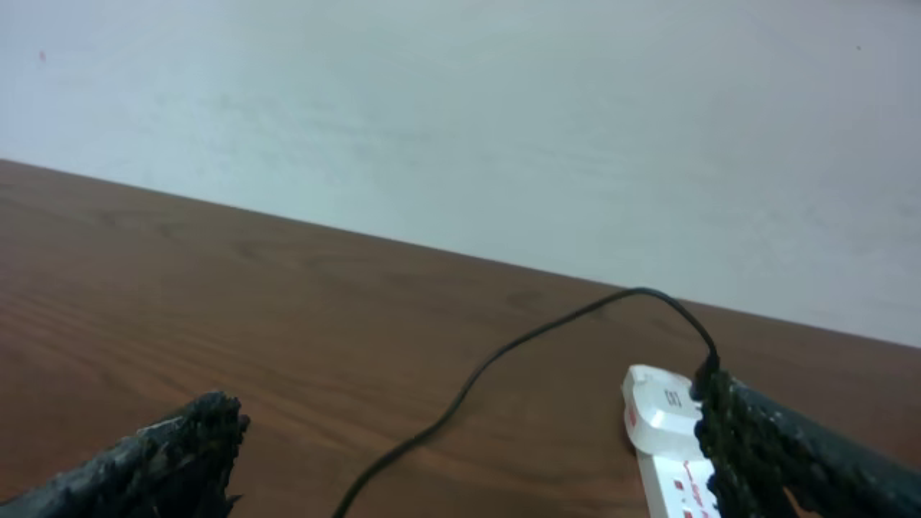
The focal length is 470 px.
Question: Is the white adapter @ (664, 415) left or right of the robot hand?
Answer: Right.

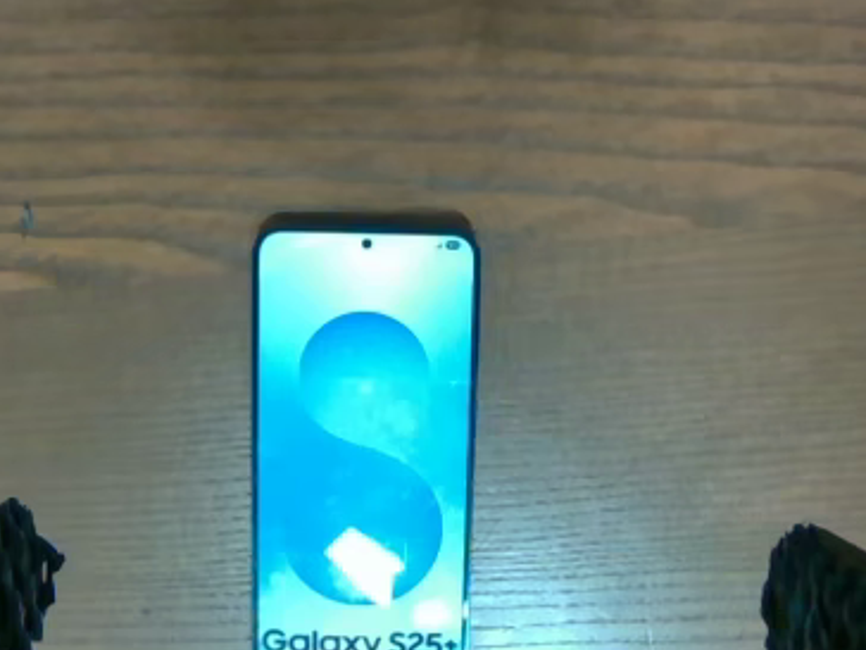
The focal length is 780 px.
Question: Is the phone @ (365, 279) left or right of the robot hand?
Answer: Left.

